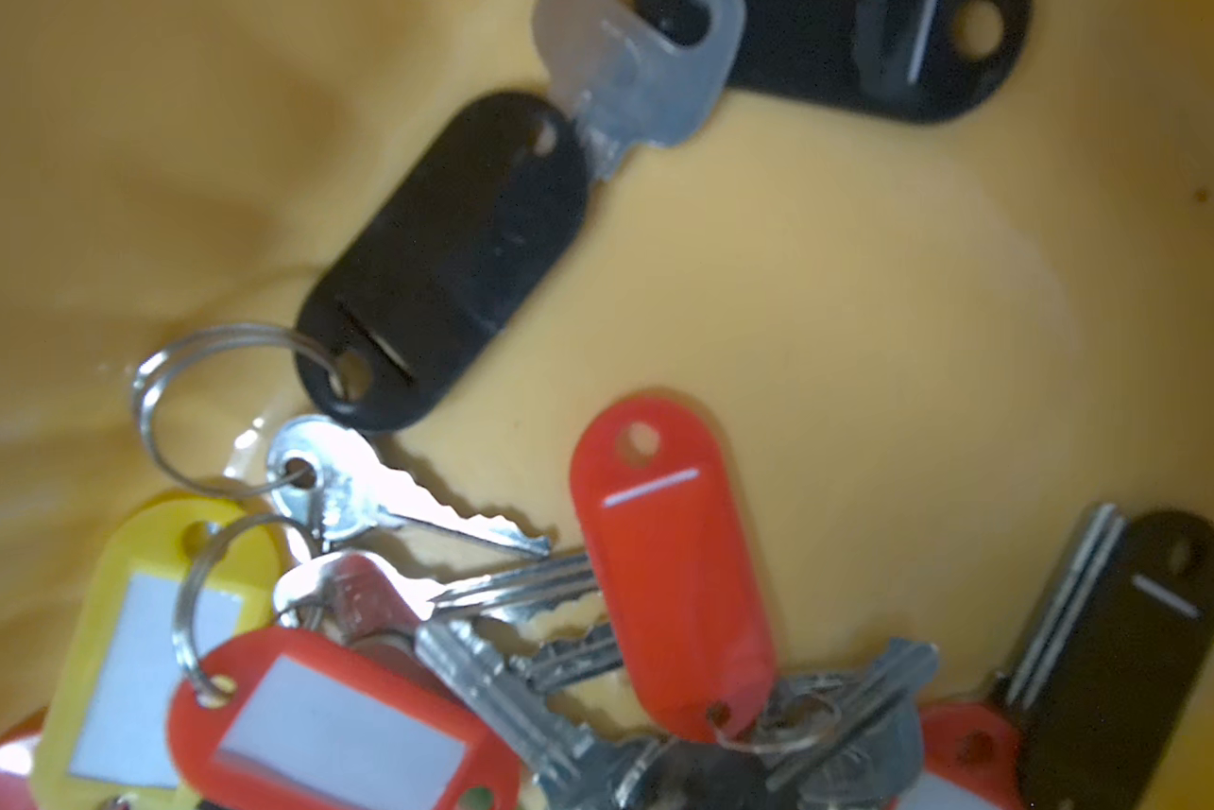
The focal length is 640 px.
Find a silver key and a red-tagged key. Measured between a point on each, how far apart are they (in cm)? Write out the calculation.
Silver key: at (641, 87), depth ~ 8.1 cm
Red-tagged key: at (647, 473), depth ~ 8.9 cm
Gap across the image ~ 4.6 cm
Depth gap = 8.9 - 8.1 = 0.8 cm
Straight-line distance = sqrt(gap across the image**2 + depth gap**2) = sqrt(4.6**2 + 0.8**2) = 4.7 cm
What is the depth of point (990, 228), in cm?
8.8
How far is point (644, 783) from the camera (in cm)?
9.1
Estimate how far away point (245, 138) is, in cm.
6.9
